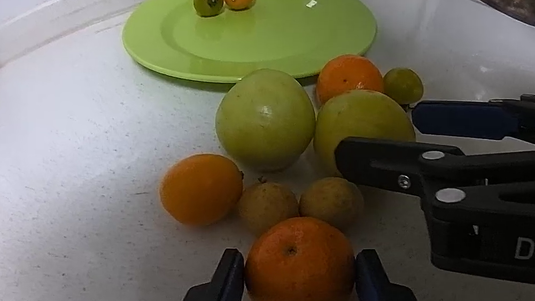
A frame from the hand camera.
**To drag the green plate at pixel <301, 22> across to the small orange fruit at pixel <203, 186>, does it go up or down in the image?**
Down.

**If a person carried the large orange at pixel <301, 261> to the green plate at pixel <301, 22>, would they be moving it farther from the camera or closer to the camera?**
Farther.

**Look at the green plate at pixel <301, 22>: is the small orange fruit at pixel <203, 186> to its left or its right in the photo?**
Left.

**Look at the large orange at pixel <301, 261>: is the small orange fruit at pixel <203, 186> to its left or its right in the photo?**
Left.

**If the robot picked up the large orange at pixel <301, 261> and carried it over to the small orange fruit at pixel <203, 186>, would it move up or down in the image?**
Up.

